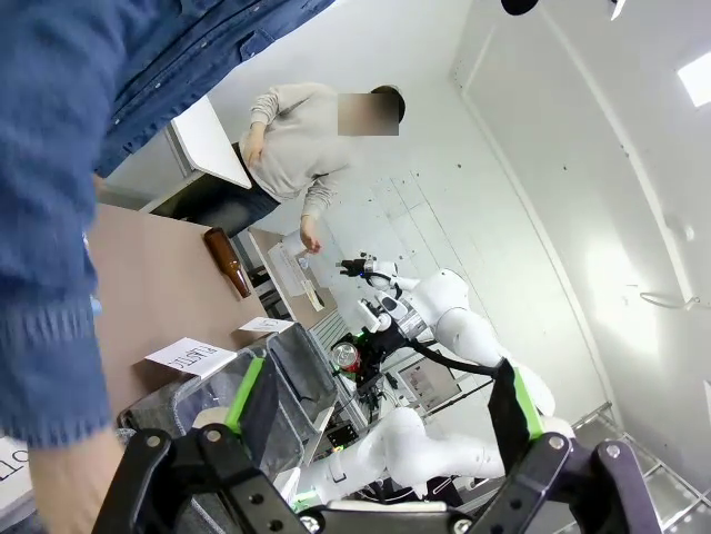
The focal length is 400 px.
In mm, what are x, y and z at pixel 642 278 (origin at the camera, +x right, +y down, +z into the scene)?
(1812, 36, 2093)

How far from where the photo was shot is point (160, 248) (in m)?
0.747

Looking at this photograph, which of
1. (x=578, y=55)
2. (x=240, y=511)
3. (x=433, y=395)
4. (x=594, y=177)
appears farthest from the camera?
(x=433, y=395)

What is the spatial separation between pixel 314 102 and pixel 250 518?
1.770 m

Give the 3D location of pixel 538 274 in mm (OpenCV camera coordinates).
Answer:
(1621, 12, 3329)

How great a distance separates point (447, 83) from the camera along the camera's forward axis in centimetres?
345.2

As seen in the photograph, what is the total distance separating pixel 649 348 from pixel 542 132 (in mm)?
1708

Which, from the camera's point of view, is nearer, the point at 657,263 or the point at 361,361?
the point at 361,361

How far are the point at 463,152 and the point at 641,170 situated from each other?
193.1 cm

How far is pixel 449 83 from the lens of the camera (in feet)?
11.316

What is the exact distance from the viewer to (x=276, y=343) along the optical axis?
3.341ft

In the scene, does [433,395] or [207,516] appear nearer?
[207,516]

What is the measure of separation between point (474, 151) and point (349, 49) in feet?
5.168

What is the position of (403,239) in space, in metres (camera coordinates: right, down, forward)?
(0.428, -0.293, 3.544)

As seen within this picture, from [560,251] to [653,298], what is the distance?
116.1cm

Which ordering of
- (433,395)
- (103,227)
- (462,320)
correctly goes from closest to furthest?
1. (103,227)
2. (462,320)
3. (433,395)

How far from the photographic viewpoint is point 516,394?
0.113 meters

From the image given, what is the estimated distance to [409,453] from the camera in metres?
0.837

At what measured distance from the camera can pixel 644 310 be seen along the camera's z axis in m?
2.190

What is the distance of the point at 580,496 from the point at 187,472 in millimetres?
104

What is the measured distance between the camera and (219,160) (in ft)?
4.800

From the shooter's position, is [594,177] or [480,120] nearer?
[594,177]

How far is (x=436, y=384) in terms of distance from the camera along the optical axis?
2.650 meters
